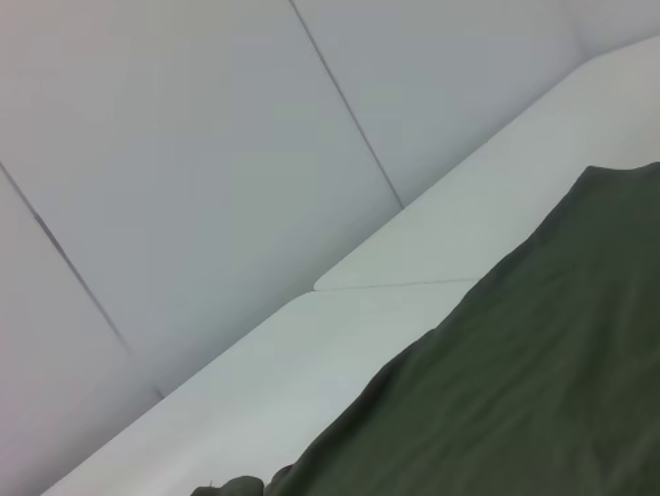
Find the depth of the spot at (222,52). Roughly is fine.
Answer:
Seen from the camera, the spot at (222,52) lies at a depth of 0.95 meters.
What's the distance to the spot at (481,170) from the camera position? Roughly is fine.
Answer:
The estimated depth of the spot at (481,170) from the camera is 1.00 meters.
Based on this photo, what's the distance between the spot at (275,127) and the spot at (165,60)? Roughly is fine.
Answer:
A straight line from the spot at (275,127) to the spot at (165,60) would be 0.15 meters long.
